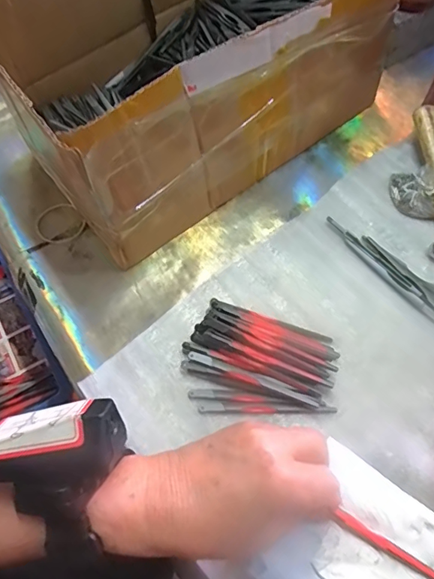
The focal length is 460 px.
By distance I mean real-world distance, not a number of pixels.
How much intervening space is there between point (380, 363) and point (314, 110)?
0.229 meters

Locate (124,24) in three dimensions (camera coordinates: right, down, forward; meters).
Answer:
(-0.087, -0.251, 0.427)

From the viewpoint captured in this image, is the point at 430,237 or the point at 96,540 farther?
the point at 430,237

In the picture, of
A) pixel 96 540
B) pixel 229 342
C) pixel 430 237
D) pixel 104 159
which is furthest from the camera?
pixel 430 237

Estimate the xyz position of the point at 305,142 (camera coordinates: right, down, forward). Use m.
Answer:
(0.087, -0.144, 0.442)

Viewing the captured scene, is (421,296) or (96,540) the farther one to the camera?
(421,296)

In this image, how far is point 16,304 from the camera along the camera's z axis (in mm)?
694

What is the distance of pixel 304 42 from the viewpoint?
0.341 m

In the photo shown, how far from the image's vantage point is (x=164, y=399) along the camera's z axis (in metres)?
0.358

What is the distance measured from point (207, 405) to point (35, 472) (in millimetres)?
153

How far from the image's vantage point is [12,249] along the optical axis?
0.421 m

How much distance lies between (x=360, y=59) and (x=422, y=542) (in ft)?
1.229

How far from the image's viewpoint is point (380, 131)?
0.464m

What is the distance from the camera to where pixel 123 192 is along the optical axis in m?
0.330

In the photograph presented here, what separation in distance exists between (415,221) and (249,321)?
0.186m

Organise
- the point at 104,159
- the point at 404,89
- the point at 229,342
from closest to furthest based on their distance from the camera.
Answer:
1. the point at 104,159
2. the point at 229,342
3. the point at 404,89

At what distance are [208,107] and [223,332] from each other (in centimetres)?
16.9

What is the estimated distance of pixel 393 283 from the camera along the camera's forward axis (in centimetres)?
38.7

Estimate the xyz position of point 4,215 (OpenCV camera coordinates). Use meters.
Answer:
(-0.195, -0.068, 0.425)

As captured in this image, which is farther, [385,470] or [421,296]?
[421,296]

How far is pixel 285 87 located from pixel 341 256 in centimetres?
14.9

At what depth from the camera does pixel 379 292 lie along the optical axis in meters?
0.385

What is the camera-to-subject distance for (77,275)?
0.408 metres
